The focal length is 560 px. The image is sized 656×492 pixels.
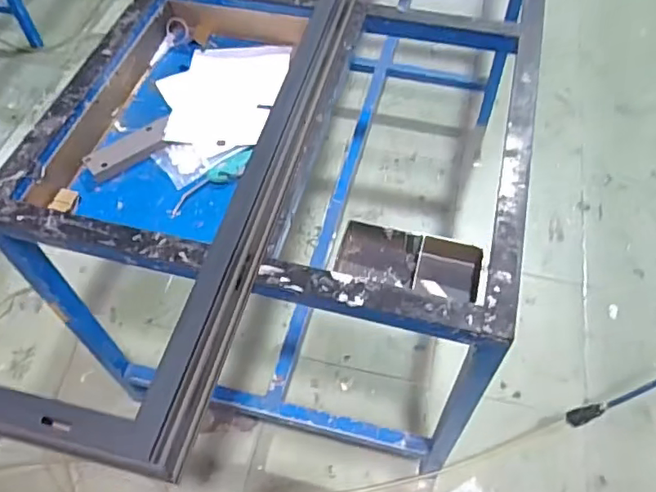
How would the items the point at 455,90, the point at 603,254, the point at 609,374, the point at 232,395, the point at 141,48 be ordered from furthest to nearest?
the point at 455,90 → the point at 603,254 → the point at 609,374 → the point at 232,395 → the point at 141,48

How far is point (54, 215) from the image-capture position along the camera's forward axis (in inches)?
32.68

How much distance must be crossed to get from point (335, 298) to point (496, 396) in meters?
0.902

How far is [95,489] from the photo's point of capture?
136.9 cm

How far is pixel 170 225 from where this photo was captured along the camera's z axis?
3.163ft

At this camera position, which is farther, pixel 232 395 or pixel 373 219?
pixel 373 219

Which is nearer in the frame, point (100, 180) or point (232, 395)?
point (100, 180)

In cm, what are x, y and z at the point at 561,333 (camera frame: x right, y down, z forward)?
(66.3, 24.7, 160.2)

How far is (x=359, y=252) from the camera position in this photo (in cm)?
85.0

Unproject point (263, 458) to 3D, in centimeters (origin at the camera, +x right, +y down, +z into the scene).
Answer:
(-15.8, 52.1, 139.7)

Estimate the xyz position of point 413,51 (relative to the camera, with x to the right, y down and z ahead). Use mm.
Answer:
(347, -784, 2261)

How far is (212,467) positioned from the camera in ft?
4.572

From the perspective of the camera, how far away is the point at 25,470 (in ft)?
4.640

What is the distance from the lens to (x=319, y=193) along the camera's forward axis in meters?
1.847

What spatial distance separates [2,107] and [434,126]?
1580 millimetres

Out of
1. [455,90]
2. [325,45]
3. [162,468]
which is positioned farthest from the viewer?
[455,90]

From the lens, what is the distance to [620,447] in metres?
1.394

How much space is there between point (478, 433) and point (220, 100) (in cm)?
98.5

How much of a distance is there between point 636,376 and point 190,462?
45.51 inches

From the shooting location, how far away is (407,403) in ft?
4.924

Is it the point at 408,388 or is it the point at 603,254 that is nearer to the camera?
the point at 408,388

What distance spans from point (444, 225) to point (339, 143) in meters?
0.466

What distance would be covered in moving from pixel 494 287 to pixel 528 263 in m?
1.060
